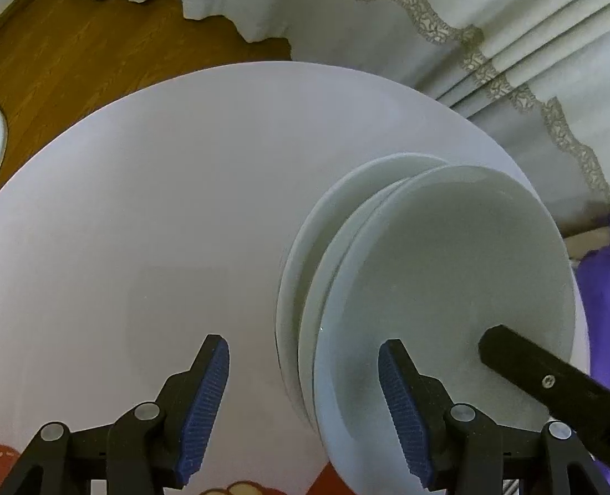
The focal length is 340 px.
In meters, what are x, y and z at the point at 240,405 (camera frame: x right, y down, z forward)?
(-0.034, 0.083, 0.168)

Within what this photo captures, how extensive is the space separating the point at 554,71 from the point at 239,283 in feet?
2.748

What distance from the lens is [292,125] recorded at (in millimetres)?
205

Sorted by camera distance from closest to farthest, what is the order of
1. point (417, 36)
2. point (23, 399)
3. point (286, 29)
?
point (23, 399) → point (417, 36) → point (286, 29)

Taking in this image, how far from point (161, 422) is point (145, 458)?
0.044 ft

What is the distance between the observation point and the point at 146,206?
17.1 centimetres

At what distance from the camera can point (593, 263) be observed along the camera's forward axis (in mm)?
838

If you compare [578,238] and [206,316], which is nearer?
[206,316]

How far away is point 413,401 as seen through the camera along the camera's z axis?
8.1 centimetres

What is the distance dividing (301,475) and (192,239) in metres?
0.148

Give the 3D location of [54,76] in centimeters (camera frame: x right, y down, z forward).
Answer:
(-66.5, -47.1, 67.2)

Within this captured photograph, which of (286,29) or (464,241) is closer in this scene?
(464,241)

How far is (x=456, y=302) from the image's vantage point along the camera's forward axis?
138 mm

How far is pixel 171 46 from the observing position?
2.593 ft

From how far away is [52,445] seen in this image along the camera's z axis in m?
0.057

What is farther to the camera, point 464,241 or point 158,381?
point 158,381

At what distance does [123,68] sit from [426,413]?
985 mm

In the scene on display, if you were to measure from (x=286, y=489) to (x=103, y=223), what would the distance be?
0.181 m

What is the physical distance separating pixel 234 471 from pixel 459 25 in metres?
0.845

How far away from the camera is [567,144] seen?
75.9cm

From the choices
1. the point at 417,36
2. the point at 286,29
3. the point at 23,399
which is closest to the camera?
the point at 23,399

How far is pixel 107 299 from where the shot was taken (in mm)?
156

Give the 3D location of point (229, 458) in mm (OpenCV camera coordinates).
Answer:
(-41, 114, 161)
